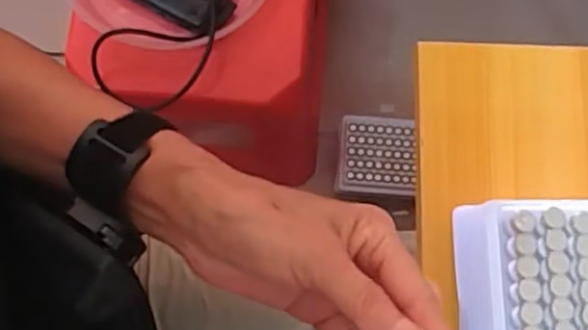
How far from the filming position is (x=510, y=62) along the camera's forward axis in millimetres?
423

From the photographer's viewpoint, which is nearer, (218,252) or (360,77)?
(218,252)

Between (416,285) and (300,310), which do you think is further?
(300,310)

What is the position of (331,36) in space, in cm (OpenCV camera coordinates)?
(5.6, -19.9, 101.0)

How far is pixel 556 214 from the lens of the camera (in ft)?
1.140

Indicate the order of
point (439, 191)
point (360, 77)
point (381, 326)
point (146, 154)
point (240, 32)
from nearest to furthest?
point (381, 326) → point (146, 154) → point (439, 191) → point (240, 32) → point (360, 77)

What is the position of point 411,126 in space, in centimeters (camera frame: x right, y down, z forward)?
(15.0, -5.0, 85.0)

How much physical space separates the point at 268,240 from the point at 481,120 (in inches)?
8.12

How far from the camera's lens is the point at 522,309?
1.103 ft

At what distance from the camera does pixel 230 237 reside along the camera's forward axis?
0.913 feet

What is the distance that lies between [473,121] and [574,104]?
67 millimetres

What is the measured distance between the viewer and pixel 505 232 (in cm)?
35.0

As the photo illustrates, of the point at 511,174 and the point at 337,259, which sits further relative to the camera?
the point at 511,174

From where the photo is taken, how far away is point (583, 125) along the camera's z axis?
42.8 cm

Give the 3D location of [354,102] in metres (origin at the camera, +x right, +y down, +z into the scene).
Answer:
(0.090, -0.095, 0.995)

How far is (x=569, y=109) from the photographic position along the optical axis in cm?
42.7

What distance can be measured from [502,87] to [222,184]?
0.220 m

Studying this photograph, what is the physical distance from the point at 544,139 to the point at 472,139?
4.7 centimetres

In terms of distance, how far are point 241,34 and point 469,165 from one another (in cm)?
30.4

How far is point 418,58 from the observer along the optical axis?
42.1cm

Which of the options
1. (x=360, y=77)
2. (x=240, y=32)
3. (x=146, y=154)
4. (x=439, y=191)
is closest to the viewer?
(x=146, y=154)

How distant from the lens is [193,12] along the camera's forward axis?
2.094ft

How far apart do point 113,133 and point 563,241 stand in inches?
9.18
